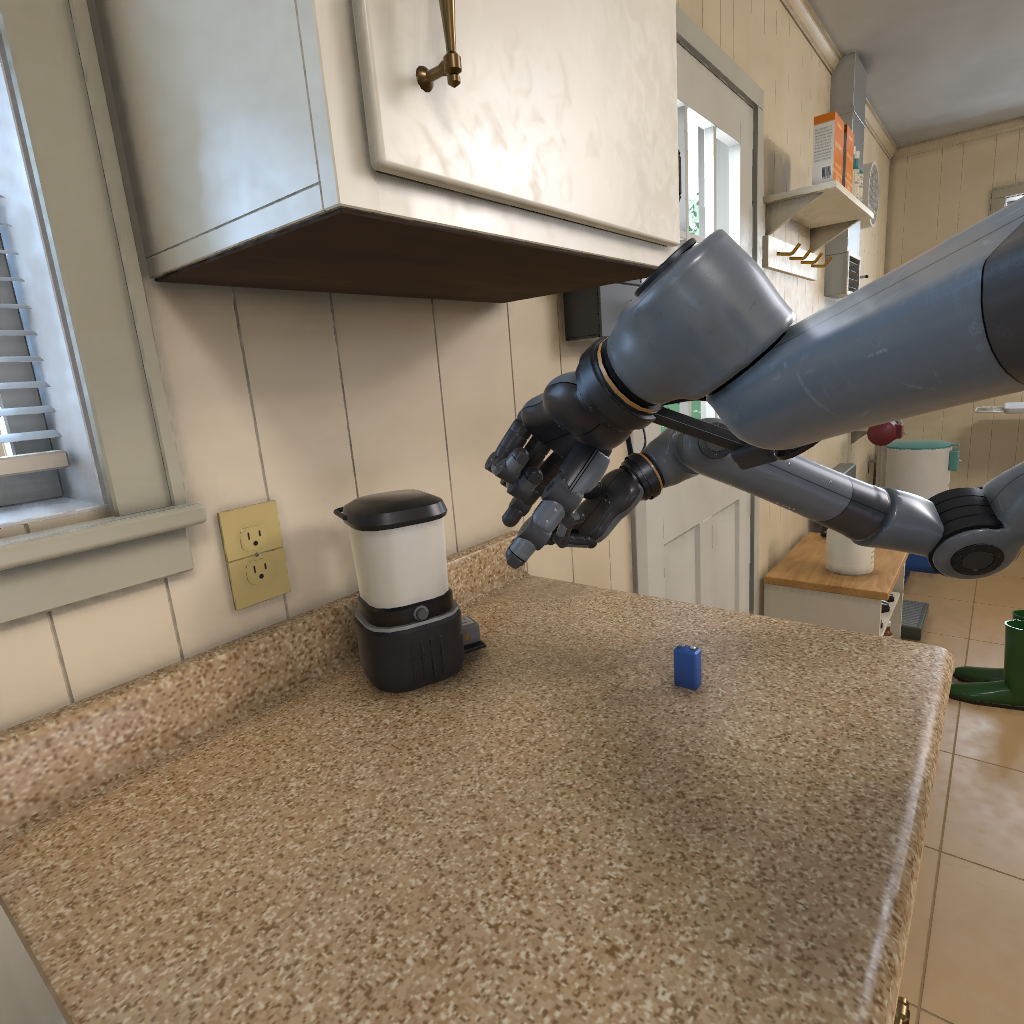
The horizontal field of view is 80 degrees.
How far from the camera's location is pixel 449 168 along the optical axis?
465 millimetres

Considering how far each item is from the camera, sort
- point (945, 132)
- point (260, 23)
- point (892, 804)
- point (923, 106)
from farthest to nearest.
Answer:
point (945, 132) > point (923, 106) > point (892, 804) > point (260, 23)

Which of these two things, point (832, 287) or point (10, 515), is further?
point (832, 287)

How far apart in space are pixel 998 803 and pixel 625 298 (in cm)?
174.4

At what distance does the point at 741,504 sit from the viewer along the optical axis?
2.065 m

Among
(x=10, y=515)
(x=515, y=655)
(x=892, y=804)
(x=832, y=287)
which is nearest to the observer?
(x=892, y=804)

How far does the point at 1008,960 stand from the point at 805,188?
2063 millimetres

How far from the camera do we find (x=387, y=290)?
779 mm

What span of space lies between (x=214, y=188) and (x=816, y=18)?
264.7 cm

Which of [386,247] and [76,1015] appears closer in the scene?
[76,1015]

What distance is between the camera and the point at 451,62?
417 millimetres

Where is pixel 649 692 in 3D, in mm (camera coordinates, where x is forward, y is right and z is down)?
(668, 151, 198)

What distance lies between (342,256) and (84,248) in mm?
228

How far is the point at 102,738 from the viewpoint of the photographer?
22.91 inches

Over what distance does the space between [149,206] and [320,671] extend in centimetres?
53.4

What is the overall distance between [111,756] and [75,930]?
195 mm

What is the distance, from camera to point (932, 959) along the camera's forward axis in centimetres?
128.1

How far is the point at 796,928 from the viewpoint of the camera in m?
0.381

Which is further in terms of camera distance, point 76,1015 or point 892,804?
point 892,804

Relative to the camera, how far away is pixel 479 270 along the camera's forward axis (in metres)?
0.687

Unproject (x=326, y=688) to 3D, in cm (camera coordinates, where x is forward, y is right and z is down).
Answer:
(73.5, -22.4, 21.3)

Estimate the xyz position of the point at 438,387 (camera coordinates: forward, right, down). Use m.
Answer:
(0.921, -0.111, -0.188)

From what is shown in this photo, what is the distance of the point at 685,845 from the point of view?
0.453m
